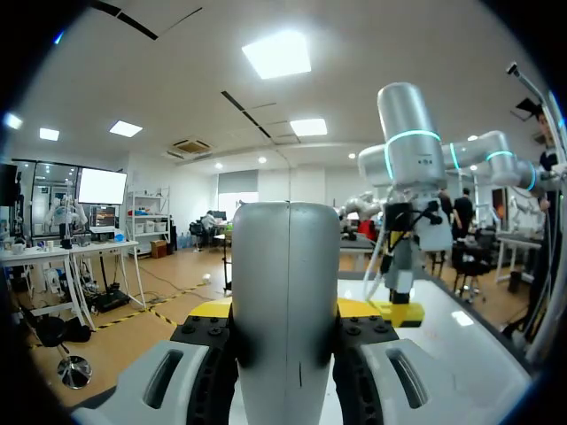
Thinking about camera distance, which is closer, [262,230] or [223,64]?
[262,230]

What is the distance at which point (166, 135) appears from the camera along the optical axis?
2.86 metres

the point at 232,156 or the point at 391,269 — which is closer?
the point at 391,269

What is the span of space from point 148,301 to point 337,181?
15.964 feet

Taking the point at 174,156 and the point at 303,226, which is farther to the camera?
the point at 174,156

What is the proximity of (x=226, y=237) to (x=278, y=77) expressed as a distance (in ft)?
6.81

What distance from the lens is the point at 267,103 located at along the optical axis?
233.4 centimetres

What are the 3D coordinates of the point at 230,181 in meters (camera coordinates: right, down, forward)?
(-1.753, -1.143, 5.505)

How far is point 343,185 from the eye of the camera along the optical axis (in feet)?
15.91

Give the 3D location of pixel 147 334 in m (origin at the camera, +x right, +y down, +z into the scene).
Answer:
(-1.197, 0.983, 1.029)

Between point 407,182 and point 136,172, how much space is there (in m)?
5.14

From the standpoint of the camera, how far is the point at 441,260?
1966mm

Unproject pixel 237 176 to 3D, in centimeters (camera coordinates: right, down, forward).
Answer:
(-151.9, -129.2, 546.5)

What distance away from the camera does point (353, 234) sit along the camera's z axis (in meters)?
1.92

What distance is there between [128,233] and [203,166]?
2.82 meters

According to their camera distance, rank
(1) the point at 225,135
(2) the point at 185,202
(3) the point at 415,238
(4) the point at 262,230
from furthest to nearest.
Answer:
(2) the point at 185,202
(1) the point at 225,135
(3) the point at 415,238
(4) the point at 262,230

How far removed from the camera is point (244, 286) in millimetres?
74

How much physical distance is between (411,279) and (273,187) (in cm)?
518.3

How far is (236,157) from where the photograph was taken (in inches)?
176.22

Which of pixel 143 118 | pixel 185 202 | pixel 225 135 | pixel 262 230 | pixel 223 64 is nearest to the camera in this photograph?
pixel 262 230

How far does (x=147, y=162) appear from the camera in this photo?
3.65 metres

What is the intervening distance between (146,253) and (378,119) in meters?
5.59

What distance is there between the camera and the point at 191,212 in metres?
5.01
